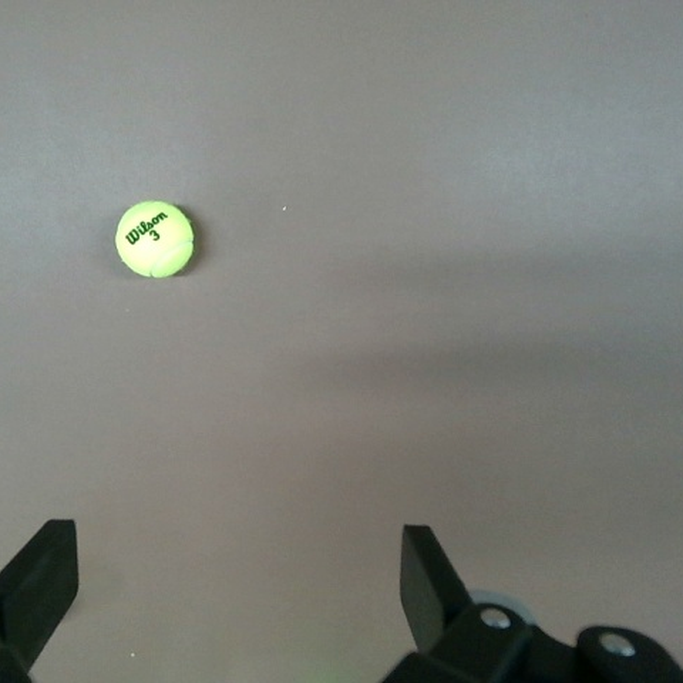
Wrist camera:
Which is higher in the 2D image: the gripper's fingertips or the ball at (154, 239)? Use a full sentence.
In the 2D image, the ball at (154, 239) appears higher than the gripper's fingertips.
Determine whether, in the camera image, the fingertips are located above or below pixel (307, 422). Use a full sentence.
In the camera image, the fingertips are below pixel (307, 422).
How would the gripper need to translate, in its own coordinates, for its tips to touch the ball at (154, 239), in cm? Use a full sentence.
Using the gripper's own axes, the move from the fingertips to the ball at (154, 239) is 9.4 cm left, 12.7 cm up and 32.1 cm forward.
